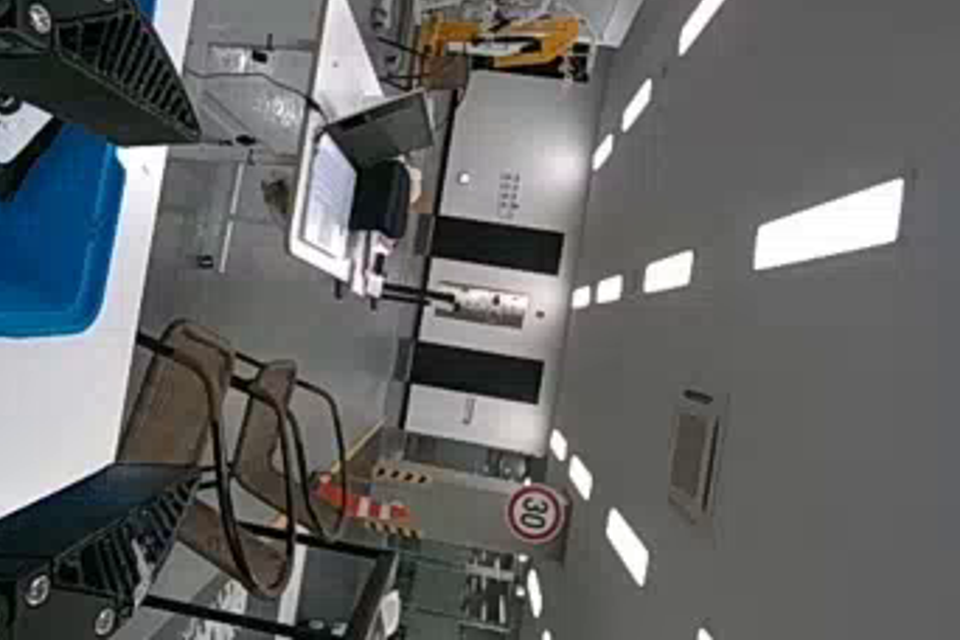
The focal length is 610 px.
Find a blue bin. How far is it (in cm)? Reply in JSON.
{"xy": [18, 284], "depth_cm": 40.8}
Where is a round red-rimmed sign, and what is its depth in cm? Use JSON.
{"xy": [534, 515], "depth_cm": 483.0}
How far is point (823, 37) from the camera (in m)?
3.358
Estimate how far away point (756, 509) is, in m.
3.290
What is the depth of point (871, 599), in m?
2.343
